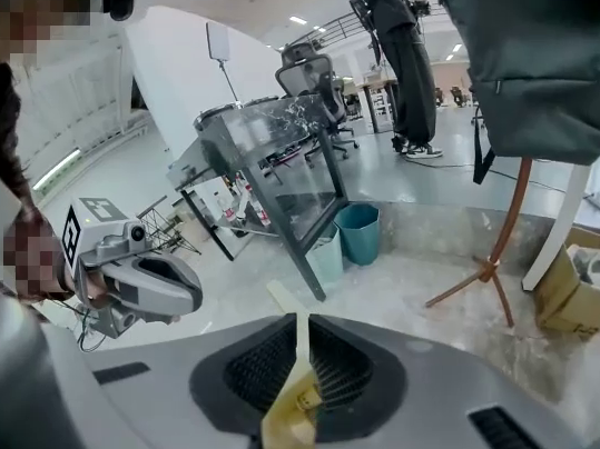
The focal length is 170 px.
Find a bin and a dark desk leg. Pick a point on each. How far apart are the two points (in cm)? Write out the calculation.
Bin: at (357, 222), depth ≈ 92.4 cm
Dark desk leg: at (187, 197), depth ≈ 109.3 cm
Gap across the image ≈ 117.7 cm
Depth gap = 109.3 - 92.4 = 16.9 cm
Distance = sqrt(gap across the image^2 + depth gap^2) = sqrt(117.7^2 + 16.9^2) = 118.9 cm
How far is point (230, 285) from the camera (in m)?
1.20
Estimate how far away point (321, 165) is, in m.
1.70
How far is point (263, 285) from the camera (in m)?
1.08
